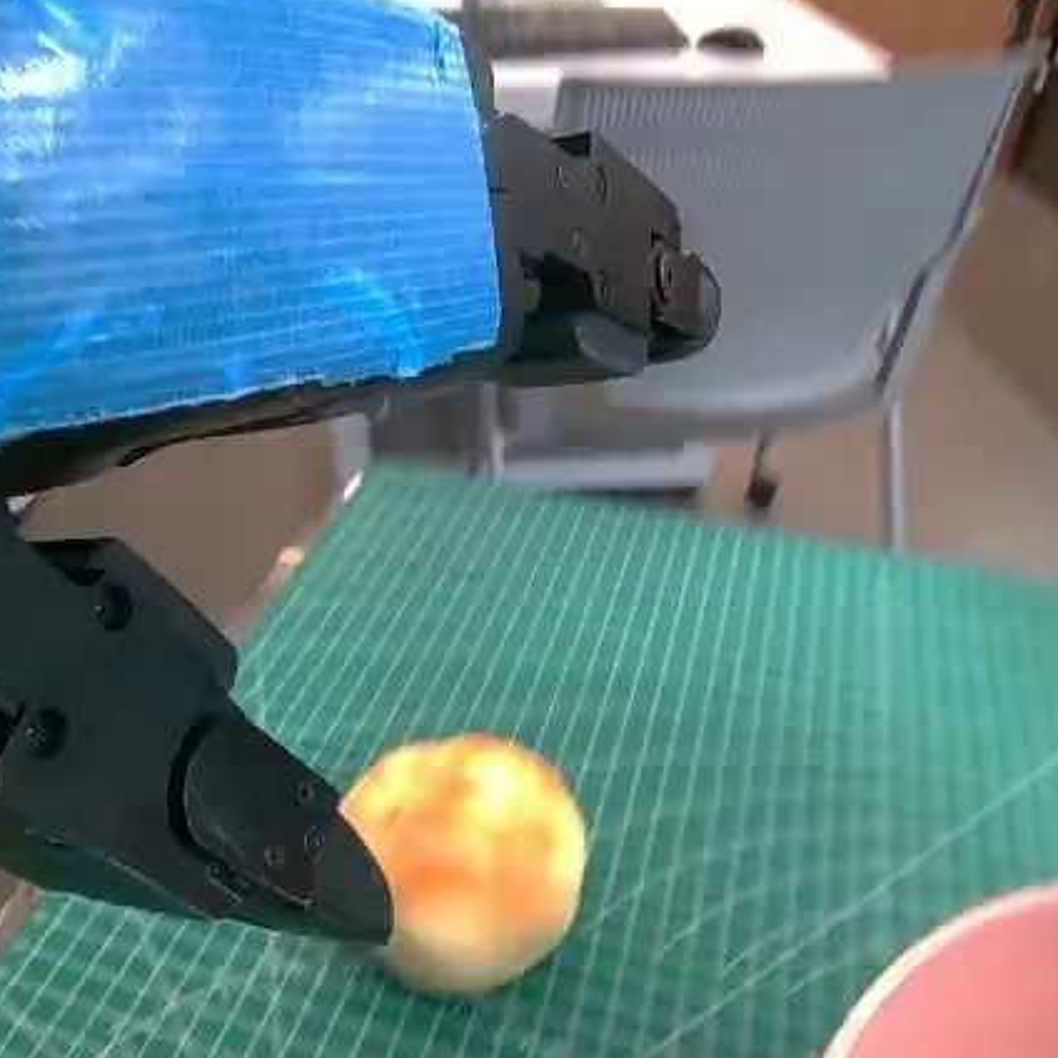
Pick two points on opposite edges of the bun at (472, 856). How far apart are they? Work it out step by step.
Real size ≈ 7.4 cm
Endpoints: (445, 740), (503, 987)
Apparent size = √((503 - 445)² + (987 - 740)²) = 254 px
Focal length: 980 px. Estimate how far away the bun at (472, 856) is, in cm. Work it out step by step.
Distance from the camera = focal length · real size / apparent size = 980 · 7.4 / 254 = 28.6 cm
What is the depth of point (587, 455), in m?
1.165
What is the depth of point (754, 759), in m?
0.360
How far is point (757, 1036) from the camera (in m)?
0.280
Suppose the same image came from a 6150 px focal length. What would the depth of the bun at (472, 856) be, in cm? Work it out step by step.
Distance from the camera = focal length · real size / apparent size = 6150 · 7.4 / 254 = 179.2 cm
